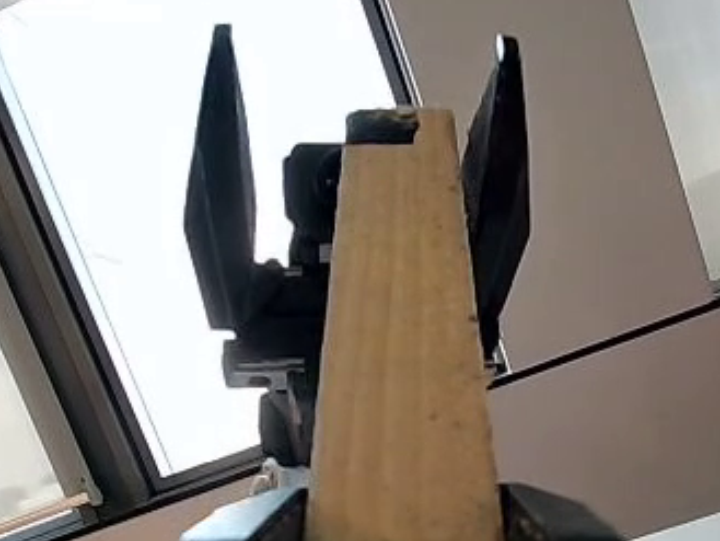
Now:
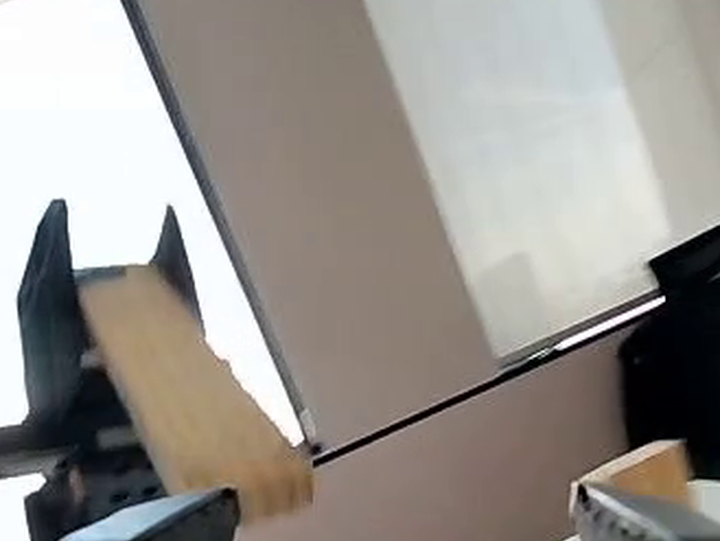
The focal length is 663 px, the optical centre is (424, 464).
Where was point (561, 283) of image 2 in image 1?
out of view
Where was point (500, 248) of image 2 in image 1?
out of view
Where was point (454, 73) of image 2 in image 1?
out of view
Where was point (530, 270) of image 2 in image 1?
out of view
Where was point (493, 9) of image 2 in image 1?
out of view
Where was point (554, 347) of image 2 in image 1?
out of view
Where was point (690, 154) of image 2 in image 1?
out of view
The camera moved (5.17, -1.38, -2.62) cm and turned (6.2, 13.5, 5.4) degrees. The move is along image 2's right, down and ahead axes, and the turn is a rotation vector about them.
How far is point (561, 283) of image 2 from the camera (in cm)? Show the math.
Same point in image 1: out of view, so can't triangulate
Depth ≈ 176.0 cm
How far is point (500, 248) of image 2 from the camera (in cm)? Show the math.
Same point in image 1: out of view, so can't triangulate
Depth ≈ 172.7 cm
